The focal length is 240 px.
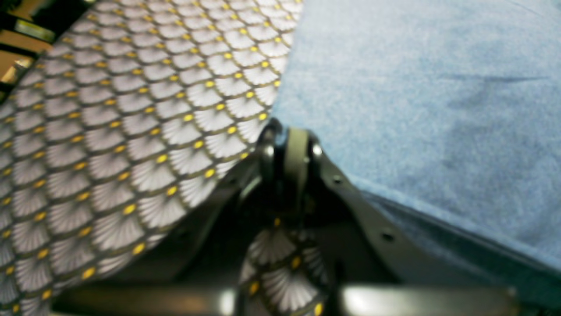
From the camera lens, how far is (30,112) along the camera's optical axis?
21.0cm

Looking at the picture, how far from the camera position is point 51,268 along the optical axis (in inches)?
5.80

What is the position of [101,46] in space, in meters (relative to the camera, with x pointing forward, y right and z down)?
(0.251, -0.195, -0.121)

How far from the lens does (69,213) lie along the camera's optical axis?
0.16 metres

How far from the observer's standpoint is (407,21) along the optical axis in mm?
260

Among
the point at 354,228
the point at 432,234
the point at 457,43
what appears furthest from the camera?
the point at 457,43

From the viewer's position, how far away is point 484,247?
13.7cm

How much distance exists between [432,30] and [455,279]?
0.935 feet

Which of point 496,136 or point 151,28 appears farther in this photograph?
point 151,28

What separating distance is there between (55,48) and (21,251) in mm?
222

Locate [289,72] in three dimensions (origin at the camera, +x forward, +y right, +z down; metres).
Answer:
(0.226, 0.004, -0.084)

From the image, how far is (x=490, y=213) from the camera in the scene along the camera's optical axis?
0.514ft

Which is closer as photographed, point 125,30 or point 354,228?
point 354,228

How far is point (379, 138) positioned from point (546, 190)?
0.386 feet

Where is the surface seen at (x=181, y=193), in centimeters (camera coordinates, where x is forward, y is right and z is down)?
(17.0, -7.4, 2.3)

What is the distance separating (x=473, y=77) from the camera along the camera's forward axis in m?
0.22

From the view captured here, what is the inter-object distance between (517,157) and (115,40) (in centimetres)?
38.8

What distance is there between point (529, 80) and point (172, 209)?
0.33 meters

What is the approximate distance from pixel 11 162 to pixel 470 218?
1.125 ft

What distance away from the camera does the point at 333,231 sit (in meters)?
0.08

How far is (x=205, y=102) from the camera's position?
0.21 meters

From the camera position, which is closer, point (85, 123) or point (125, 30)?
point (85, 123)

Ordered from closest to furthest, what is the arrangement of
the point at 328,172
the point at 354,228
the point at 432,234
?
1. the point at 354,228
2. the point at 328,172
3. the point at 432,234
